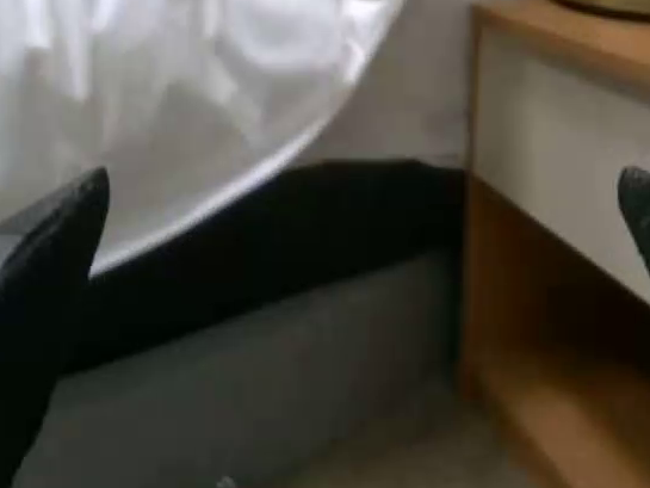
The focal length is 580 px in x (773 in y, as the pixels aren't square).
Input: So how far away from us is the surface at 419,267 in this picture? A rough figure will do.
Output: 0.77 m, roughly.
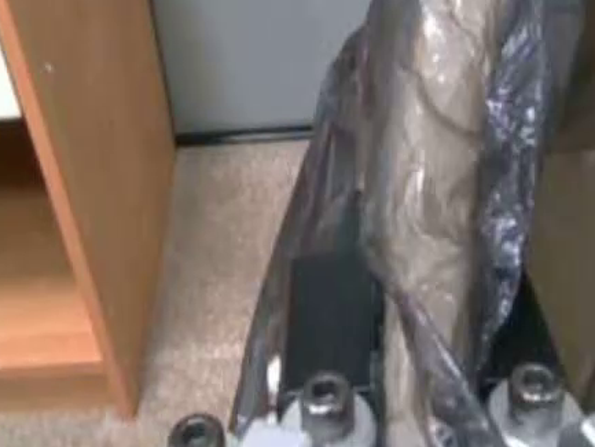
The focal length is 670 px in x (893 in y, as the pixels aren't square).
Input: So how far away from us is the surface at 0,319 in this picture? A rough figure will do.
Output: 0.68 m, roughly.
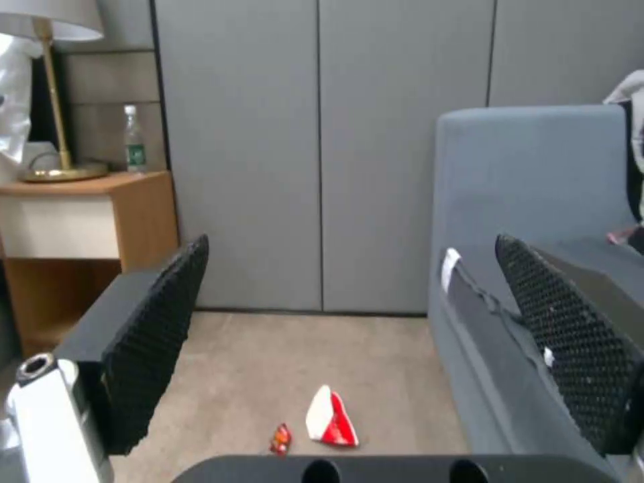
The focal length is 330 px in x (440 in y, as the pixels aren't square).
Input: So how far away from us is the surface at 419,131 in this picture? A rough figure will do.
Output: 1.11 m, roughly.
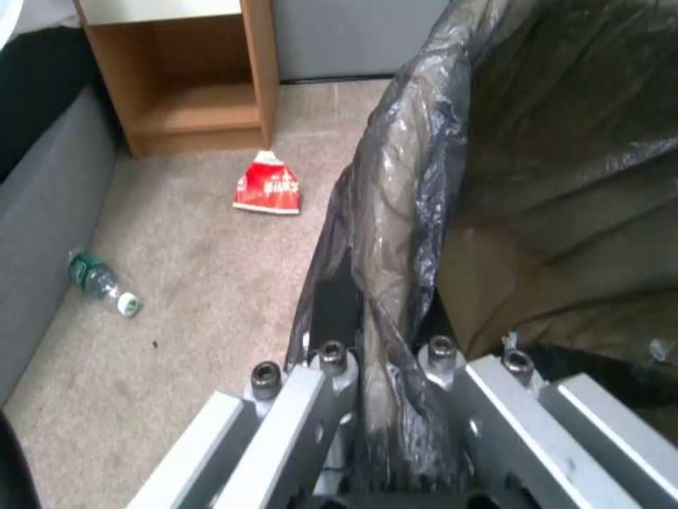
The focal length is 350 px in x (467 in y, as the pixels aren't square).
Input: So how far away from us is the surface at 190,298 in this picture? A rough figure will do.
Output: 0.71 m, roughly.
